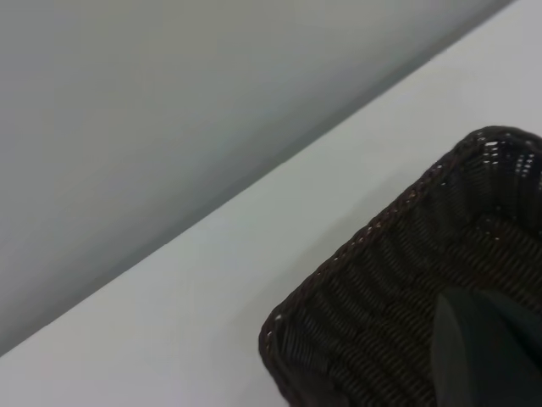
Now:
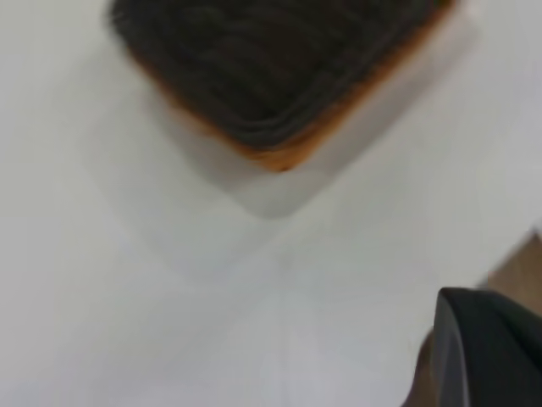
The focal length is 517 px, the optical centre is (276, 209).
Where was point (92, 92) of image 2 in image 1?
[228, 364]
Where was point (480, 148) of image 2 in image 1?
out of view
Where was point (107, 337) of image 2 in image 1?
out of view
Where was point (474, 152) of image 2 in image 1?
out of view
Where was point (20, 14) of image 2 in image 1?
[166, 276]
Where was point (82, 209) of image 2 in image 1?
out of view
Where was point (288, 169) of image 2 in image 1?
out of view
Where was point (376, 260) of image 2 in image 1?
out of view
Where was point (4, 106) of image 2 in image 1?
[149, 375]
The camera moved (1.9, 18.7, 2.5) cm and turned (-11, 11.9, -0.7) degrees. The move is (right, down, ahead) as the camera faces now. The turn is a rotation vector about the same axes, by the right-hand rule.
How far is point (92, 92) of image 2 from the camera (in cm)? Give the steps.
In image 1: (228, 364)
Lens distortion: small
With the camera's turn undone = (228, 364) rotated by (11, -11.9, 0.7) degrees = (118, 263)
Disparity in y = 263 - 92 = 171 px
Pixels from centre = 263 - 209 = 54 px
Depth = (focal length * move down - pixels from centre * move ahead) / disparity = (517 * 18.7 - 54 * 2.5) / 171 = (9667.9 - 135) / 171 = 9532.9 / 171 = 55.7 cm
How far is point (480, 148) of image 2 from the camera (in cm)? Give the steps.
In image 1: out of view, so can't triangulate
Estimated depth ~ 49.4 cm
